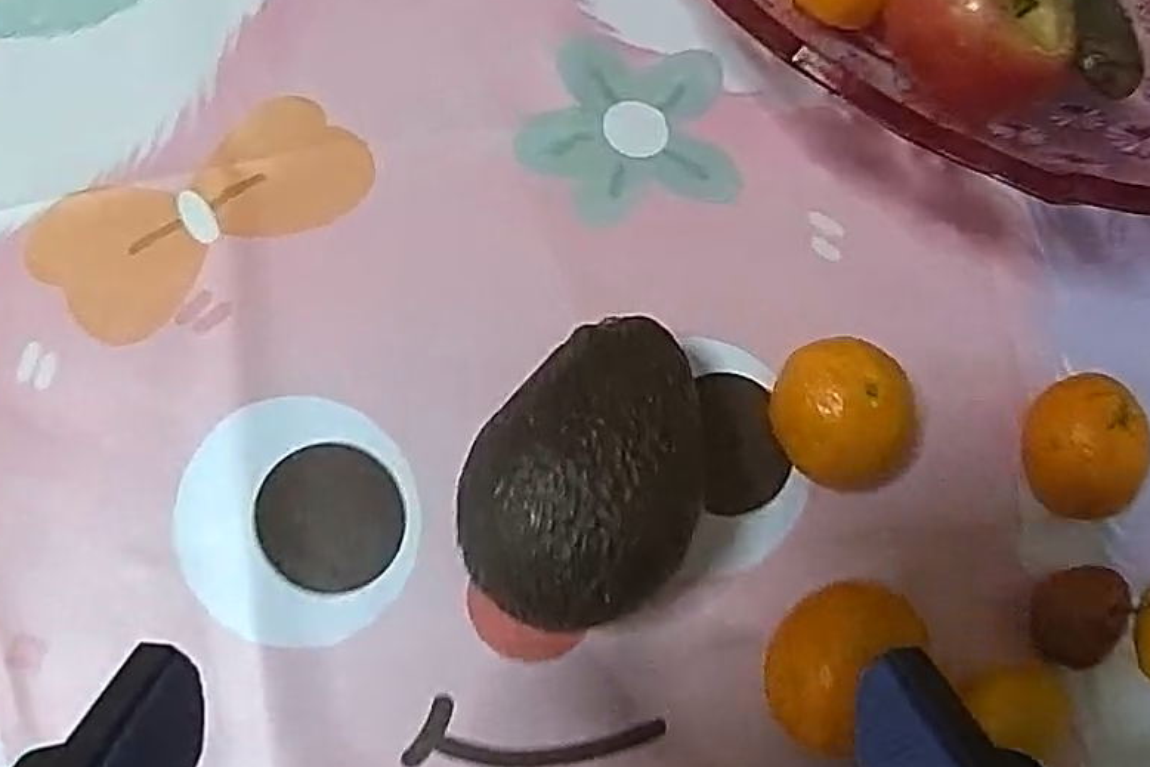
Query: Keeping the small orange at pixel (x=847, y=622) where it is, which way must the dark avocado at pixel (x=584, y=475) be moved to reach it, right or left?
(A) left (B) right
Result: (B)
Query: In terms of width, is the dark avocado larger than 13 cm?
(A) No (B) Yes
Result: (A)
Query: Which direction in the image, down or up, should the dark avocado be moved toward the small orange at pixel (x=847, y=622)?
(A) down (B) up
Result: (A)
